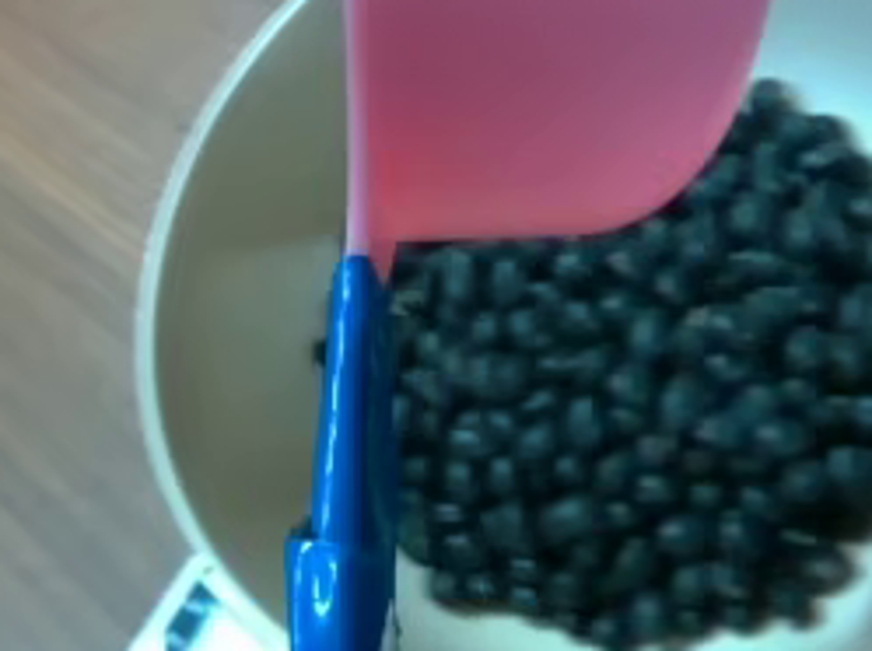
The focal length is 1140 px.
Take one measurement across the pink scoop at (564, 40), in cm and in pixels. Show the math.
Actual span ≈ 3.7 cm
Opposite edges: (348, 40), (754, 40)
Span in the image = 754 - 348 = 406 px
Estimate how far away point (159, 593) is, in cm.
32.5
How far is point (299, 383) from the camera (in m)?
0.253
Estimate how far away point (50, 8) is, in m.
0.431
